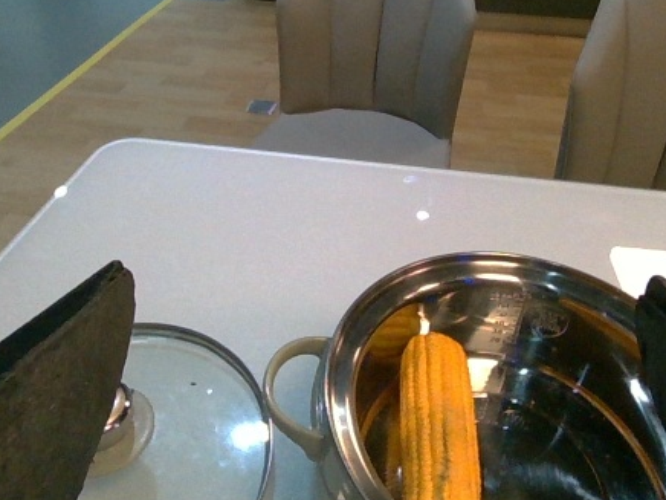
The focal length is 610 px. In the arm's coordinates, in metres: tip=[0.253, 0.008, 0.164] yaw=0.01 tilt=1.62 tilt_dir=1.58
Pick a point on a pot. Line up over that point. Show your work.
Pot: at (575, 442)
Going straight down, the gripper lands: below the picture
Gap right in the picture ≈ 0.171 m
Gap up in the picture ≈ 0.198 m
Picture right, in the arm's axes = (cos(yaw), sin(yaw)) = (cos(0.01), sin(0.01)) = (1.000, 0.010)
Picture up, in the arm's axes = (-sin(yaw), cos(yaw)) = (-0.010, 1.000)
Move = gap right × picture right + gap up × picture up = 0.171 × (1.000, 0.010) + 0.198 × (-0.010, 1.000) = (0.169, 0.200) m
New position = tip + move = (0.253, 0.008) + (0.169, 0.200) = (0.422, 0.208) m
Length of the move = √(0.169² + 0.200²) = 0.262 m
Lined up before moving (within 0.02 m)? 0.262 ≥ 0.02, so no
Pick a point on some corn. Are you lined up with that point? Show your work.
Corn: at (439, 430)
Going straight down, the gripper lands: below the picture
Gap right in the picture ≈ 0.063 m
Gap up in the picture ≈ 0.156 m
Picture right, in the arm's axes = (cos(yaw), sin(yaw)) = (cos(0.01), sin(0.01)) = (1.000, 0.010)
Picture up, in the arm's axes = (-sin(yaw), cos(yaw)) = (-0.010, 1.000)
Move = gap right × picture right + gap up × picture up = 0.063 × (1.000, 0.010) + 0.156 × (-0.010, 1.000) = (0.061, 0.157) m
New position = tip + move = (0.253, 0.008) + (0.061, 0.157) = (0.314, 0.165) m
Length of the move = √(0.061² + 0.157²) = 0.168 m
Lined up (within 0.02 m)? 0.168 ≥ 0.02, so no
